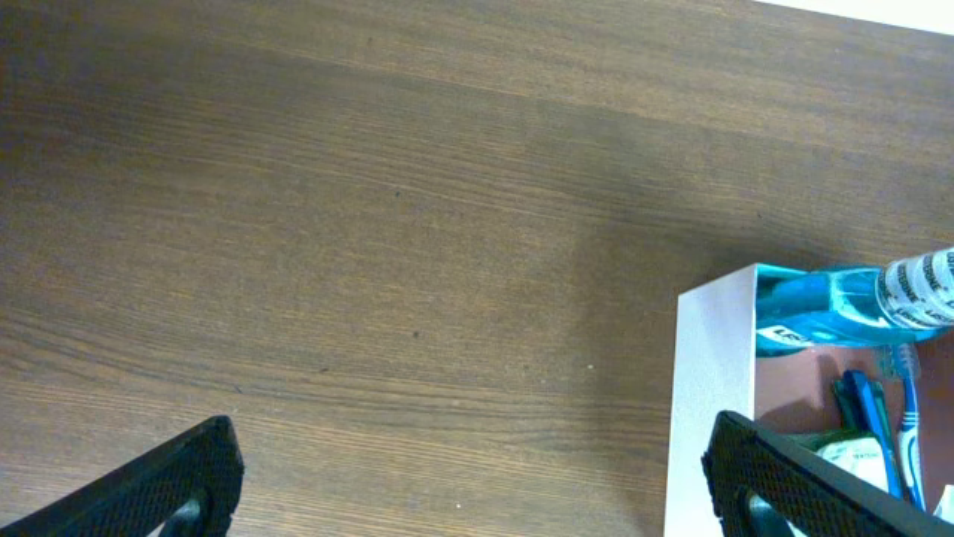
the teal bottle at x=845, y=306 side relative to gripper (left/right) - right
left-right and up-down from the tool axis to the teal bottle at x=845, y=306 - right by 18 centimetres, down by 5 centimetres
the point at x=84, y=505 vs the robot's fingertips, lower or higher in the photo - lower
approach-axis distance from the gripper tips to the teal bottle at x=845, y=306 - 13 centimetres
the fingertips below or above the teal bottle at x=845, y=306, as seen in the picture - below
